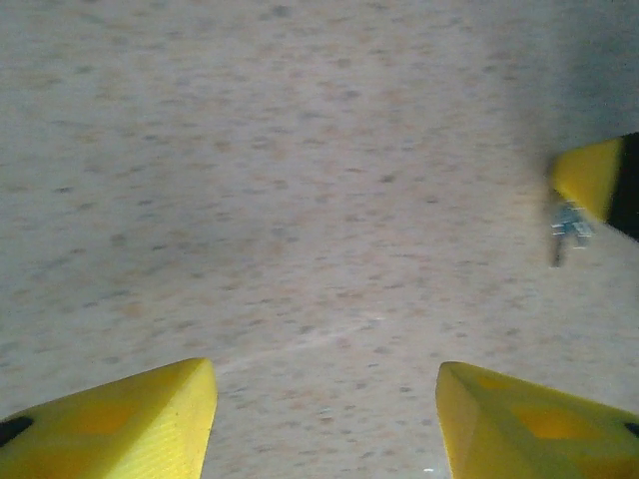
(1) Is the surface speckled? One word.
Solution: Yes
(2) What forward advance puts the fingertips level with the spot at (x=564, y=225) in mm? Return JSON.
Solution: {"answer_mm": 120}
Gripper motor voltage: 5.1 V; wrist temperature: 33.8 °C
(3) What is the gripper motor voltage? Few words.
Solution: 5.1 V
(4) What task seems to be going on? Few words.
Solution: Unclear; perhaps approaching an object on the surface
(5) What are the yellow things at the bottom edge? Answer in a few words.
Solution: The gripper's fingers
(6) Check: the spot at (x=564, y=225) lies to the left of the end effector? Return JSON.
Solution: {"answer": false}
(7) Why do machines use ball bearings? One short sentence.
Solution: They reduce friction between moving parts.
